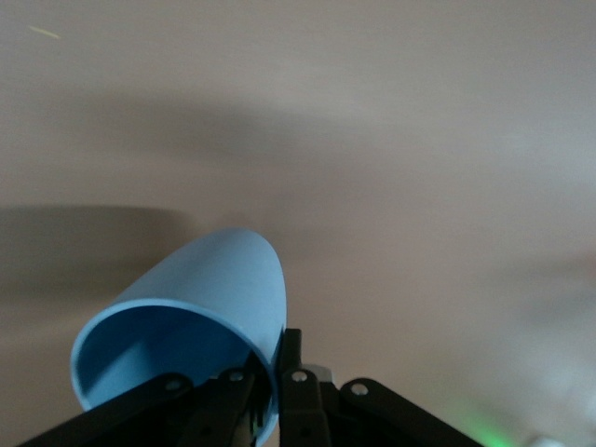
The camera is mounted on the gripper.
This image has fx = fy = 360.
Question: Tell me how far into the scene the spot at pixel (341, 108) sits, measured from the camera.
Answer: approx. 28.4 centimetres

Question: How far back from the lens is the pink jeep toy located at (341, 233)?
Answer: no pink jeep toy in this image

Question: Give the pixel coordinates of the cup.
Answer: (201, 307)

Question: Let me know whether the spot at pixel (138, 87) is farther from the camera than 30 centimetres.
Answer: no

